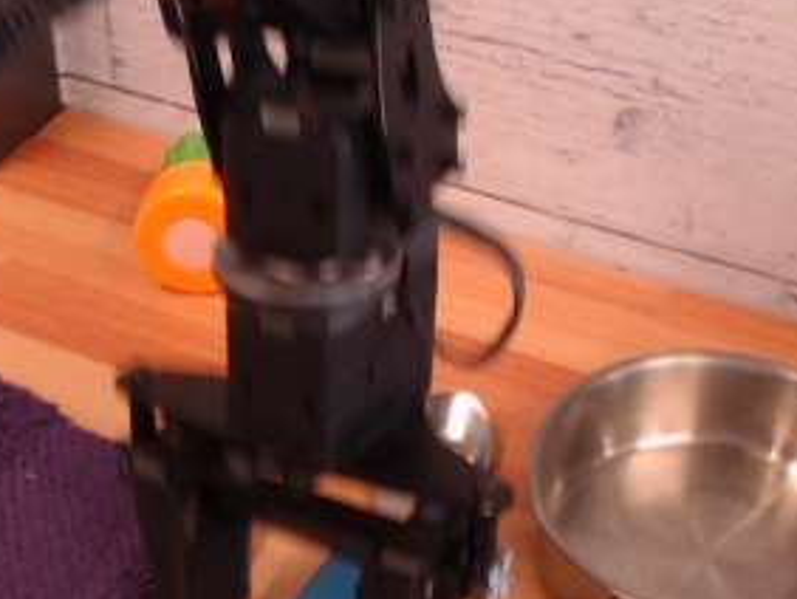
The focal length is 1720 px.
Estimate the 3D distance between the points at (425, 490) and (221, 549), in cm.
7.6
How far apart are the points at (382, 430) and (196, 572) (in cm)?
6.4
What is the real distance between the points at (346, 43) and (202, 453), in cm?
10.3
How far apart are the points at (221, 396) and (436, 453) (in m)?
0.054
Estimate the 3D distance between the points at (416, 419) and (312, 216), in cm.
6.5
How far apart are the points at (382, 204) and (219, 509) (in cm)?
10.0
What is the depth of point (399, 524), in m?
0.388
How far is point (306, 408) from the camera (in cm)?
37.0
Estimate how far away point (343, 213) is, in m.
0.343
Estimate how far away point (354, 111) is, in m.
0.337
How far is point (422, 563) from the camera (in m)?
0.371
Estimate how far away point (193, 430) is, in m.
0.407
